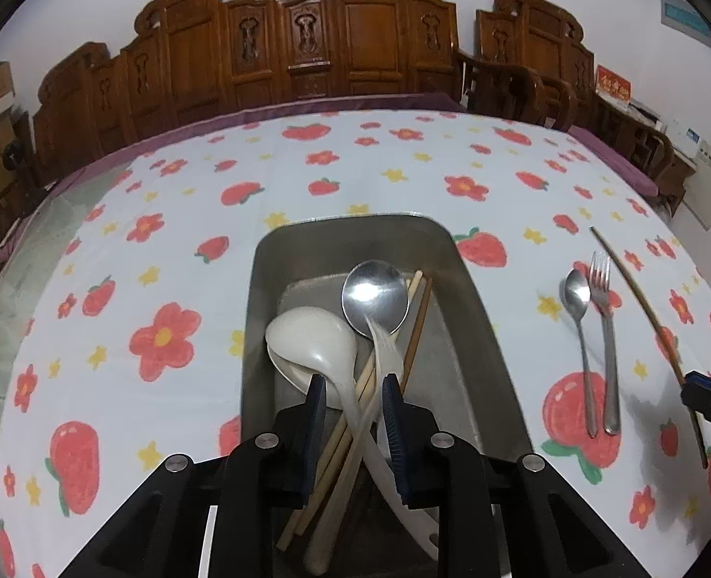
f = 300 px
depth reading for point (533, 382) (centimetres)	17.1
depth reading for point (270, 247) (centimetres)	18.7
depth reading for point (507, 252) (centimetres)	25.1
